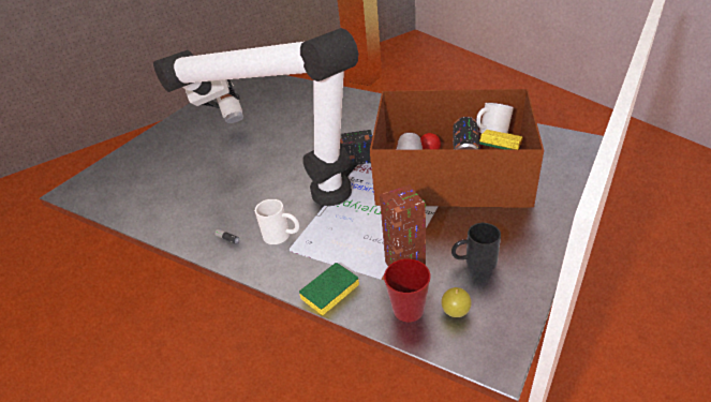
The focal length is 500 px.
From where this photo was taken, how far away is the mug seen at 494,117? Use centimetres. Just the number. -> 129
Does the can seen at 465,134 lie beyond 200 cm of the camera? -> no
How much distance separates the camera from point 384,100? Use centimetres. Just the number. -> 142
